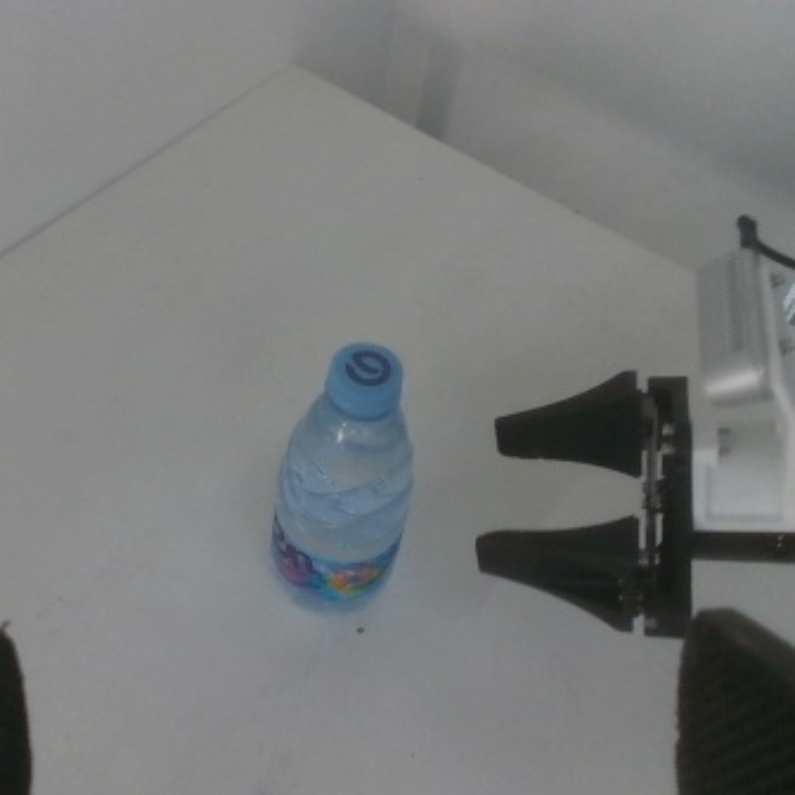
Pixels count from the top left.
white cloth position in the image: Not in this picture.
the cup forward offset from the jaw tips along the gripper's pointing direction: No cup in this image.
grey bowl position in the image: Grey bowl not visible.
